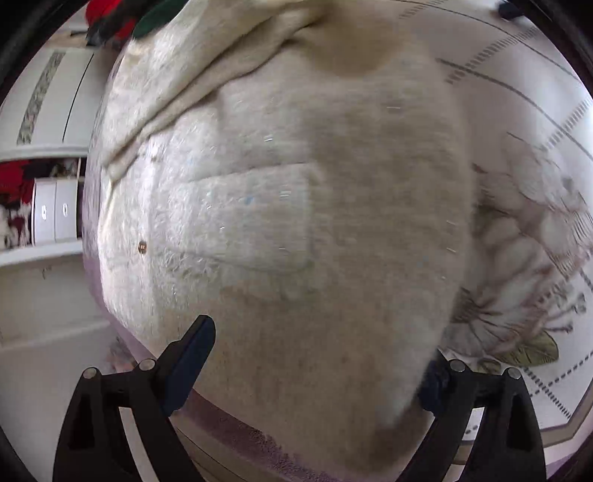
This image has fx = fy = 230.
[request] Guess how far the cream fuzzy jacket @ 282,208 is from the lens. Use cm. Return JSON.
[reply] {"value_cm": 11.7}
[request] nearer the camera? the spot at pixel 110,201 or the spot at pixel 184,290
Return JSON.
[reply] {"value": "spot at pixel 184,290"}
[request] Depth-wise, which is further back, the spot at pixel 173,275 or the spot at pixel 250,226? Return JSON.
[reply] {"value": "spot at pixel 173,275"}
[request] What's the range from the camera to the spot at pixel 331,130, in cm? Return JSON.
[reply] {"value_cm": 10.1}
